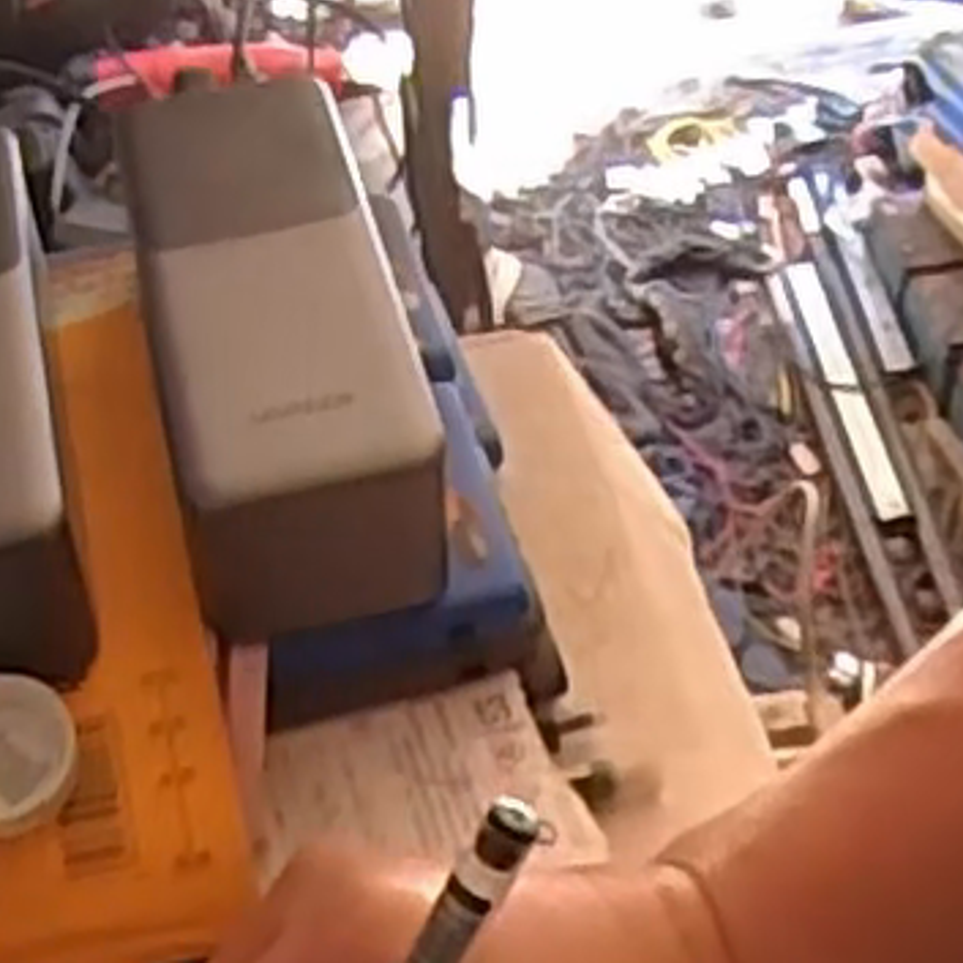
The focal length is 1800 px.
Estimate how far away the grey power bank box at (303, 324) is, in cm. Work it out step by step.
Endpoints: (235, 82), (342, 623)
True span ≈ 12.7 cm
Span in the image = sqrt((342 - 235)^2 + (623 - 82)^2) = 551 px
Distance = focal length * true span / span in the image = 1800 * 12.7 / 551 = 41.5 cm
